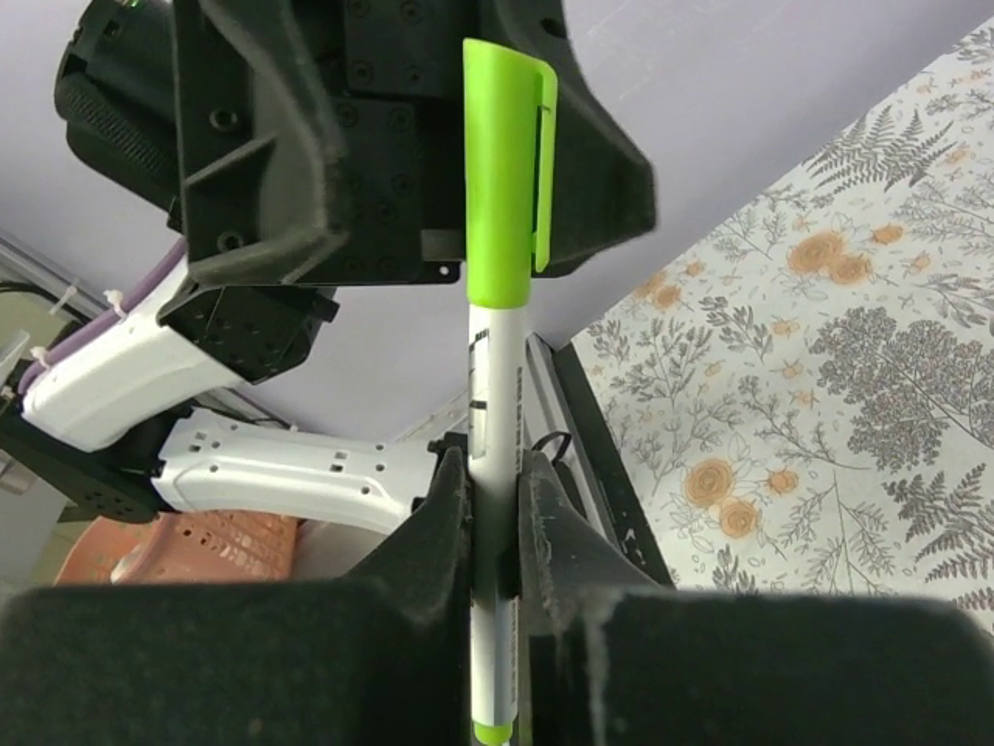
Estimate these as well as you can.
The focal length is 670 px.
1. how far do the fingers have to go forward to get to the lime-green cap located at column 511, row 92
Looks like 1.5 cm.
